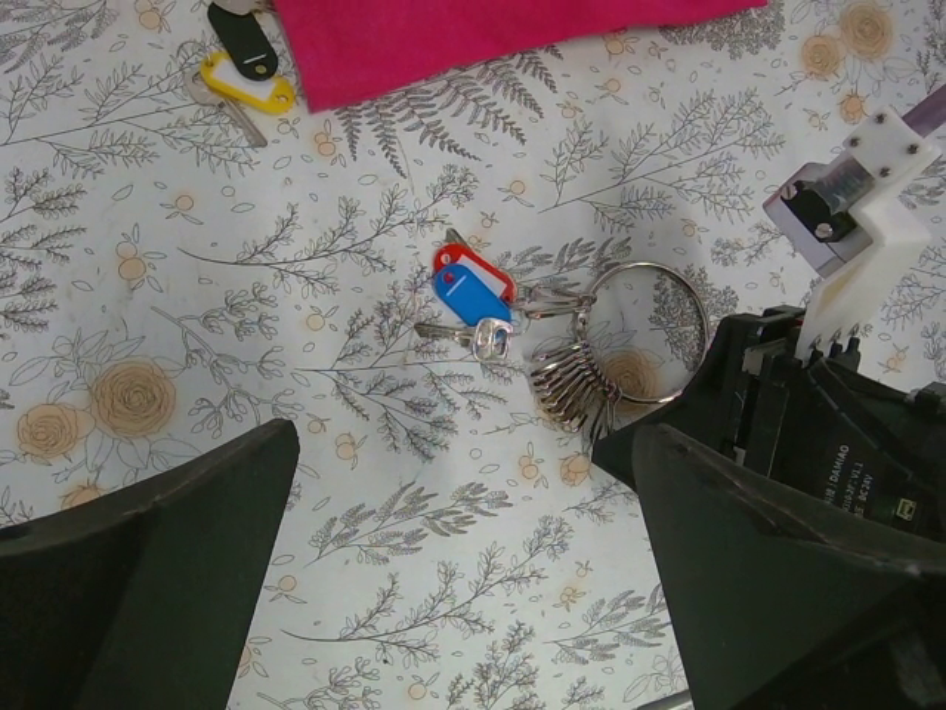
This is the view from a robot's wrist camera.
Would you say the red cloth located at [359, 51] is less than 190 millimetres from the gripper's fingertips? No
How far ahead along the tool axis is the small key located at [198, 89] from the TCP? 218 millimetres
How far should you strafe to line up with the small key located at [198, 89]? Left 140 millimetres
